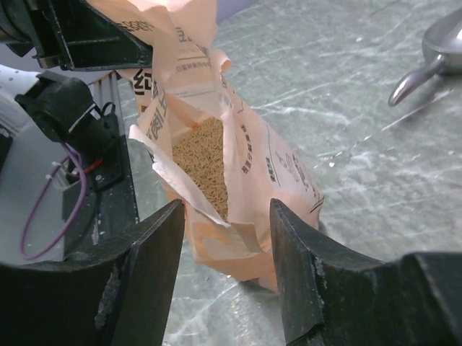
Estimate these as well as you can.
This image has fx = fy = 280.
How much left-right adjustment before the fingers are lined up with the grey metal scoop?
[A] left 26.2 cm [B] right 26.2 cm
[B]
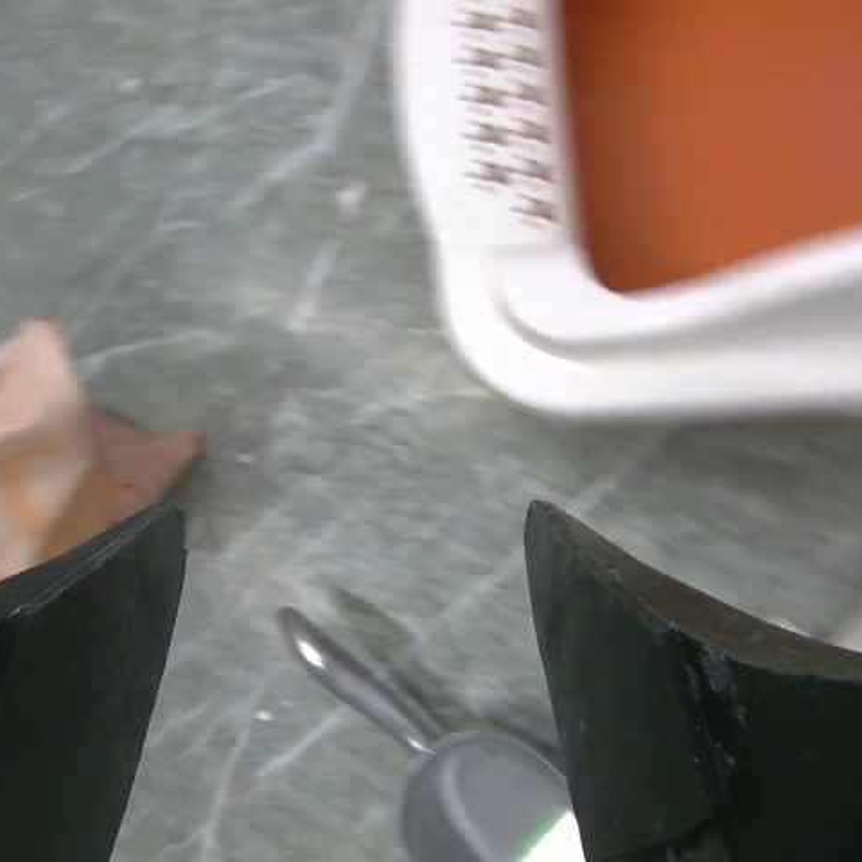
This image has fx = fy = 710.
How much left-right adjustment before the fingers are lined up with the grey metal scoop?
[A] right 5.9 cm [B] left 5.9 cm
[A]
